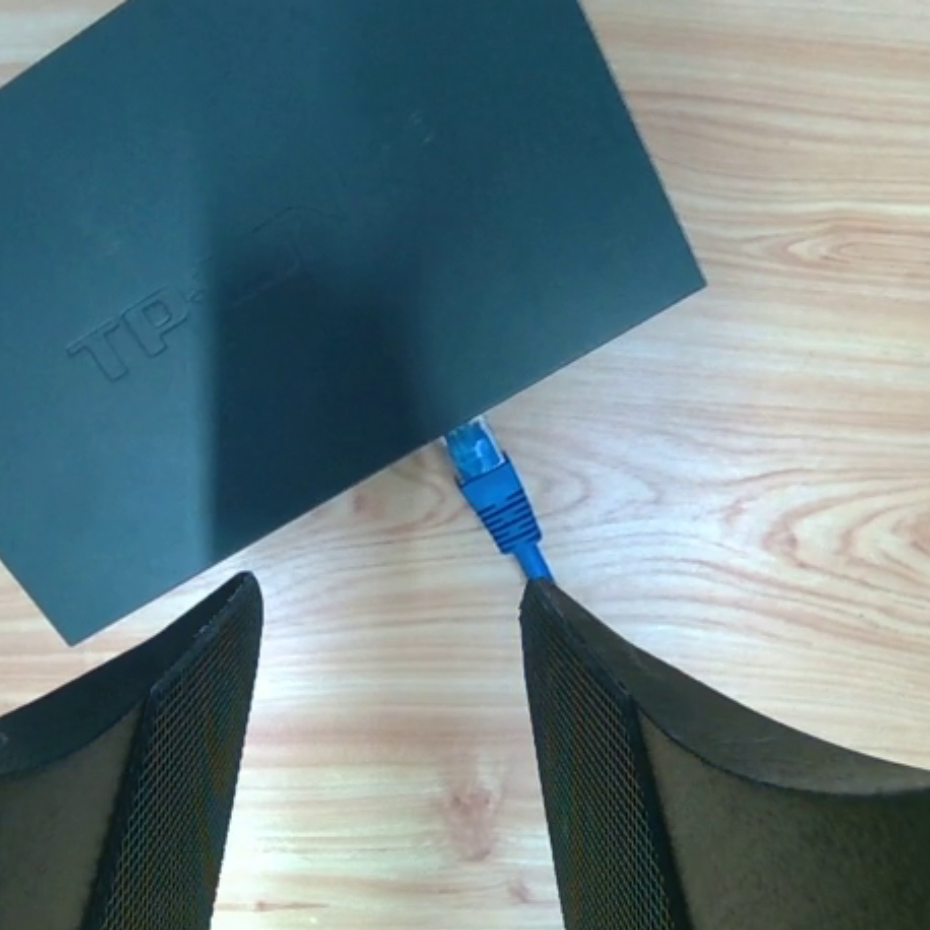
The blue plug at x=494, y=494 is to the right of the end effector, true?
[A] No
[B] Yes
B

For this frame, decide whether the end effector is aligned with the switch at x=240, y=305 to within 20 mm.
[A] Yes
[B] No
B

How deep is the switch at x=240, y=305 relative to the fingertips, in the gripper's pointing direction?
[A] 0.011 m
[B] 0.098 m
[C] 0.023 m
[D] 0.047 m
D

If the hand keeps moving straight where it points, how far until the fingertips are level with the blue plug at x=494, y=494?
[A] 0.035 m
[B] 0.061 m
A

